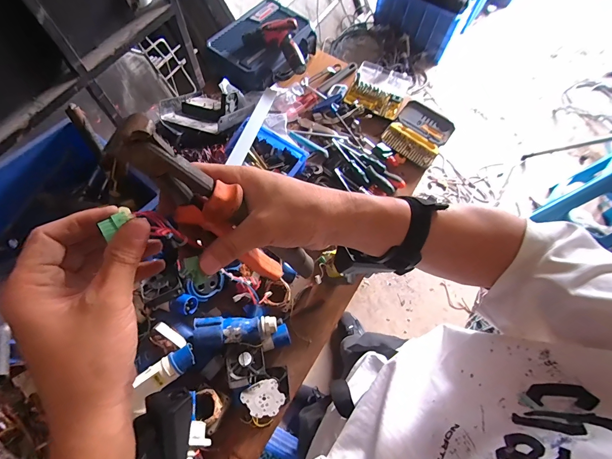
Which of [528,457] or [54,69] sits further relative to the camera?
[54,69]

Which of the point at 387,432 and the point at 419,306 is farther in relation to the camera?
the point at 419,306

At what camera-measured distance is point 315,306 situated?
0.835 metres

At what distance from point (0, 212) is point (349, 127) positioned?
1015 millimetres

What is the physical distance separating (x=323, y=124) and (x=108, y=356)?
3.184 feet

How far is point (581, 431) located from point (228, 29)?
4.279ft

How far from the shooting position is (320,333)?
0.822 meters

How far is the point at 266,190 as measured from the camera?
0.232 metres

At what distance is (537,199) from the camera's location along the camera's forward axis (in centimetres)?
197.5

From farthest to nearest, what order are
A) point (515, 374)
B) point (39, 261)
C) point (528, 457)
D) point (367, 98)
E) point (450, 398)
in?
point (367, 98)
point (450, 398)
point (515, 374)
point (528, 457)
point (39, 261)

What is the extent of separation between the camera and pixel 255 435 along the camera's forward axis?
0.708m

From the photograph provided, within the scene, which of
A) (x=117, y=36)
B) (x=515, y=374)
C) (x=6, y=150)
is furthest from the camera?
(x=117, y=36)

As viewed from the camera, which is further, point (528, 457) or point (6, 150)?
point (6, 150)

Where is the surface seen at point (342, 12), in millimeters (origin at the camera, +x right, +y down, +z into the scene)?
(271, -1591, 2311)

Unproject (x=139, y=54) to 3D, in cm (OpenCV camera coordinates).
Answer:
(-65.4, -69.0, 125.1)

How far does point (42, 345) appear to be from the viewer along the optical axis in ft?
0.560

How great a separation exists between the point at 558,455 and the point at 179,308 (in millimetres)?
682

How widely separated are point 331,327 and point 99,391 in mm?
702

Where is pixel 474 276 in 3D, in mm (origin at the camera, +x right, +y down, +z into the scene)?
(180, 50, 327)

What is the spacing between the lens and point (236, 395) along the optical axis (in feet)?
2.358

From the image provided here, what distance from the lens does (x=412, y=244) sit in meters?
0.282

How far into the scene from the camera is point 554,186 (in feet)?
7.018

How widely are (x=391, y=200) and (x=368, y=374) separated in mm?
399
